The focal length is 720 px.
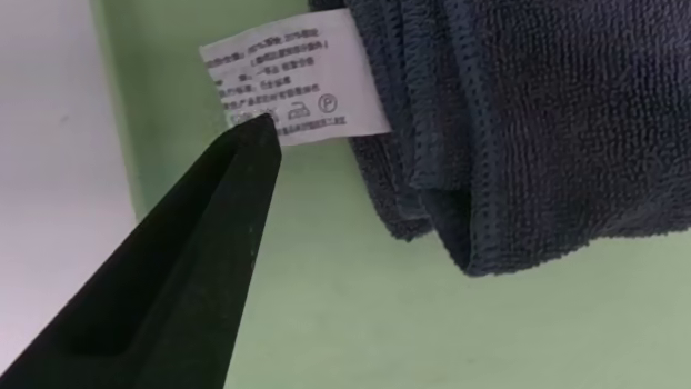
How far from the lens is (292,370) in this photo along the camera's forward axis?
20.1 cm

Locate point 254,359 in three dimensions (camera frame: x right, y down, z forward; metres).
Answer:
(-0.023, 0.044, 0.201)

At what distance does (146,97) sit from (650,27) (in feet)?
0.40

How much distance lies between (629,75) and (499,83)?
2.4 centimetres

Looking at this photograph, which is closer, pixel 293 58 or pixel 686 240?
pixel 293 58

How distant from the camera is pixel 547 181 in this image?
12.9cm

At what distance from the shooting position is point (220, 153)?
4.37 inches

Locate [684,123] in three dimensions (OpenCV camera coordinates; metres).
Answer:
(0.062, -0.013, 0.122)

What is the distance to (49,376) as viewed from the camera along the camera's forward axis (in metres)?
0.08

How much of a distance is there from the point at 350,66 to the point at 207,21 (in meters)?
0.05

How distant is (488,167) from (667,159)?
1.31 inches

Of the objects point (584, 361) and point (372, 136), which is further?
point (584, 361)

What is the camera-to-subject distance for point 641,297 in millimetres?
179

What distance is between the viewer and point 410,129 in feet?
0.46

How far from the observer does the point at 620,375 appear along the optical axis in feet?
0.61

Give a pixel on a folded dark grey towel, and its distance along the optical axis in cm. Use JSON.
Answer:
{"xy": [587, 10], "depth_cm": 12.3}

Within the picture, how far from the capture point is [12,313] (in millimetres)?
211

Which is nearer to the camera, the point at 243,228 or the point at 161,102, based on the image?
the point at 243,228
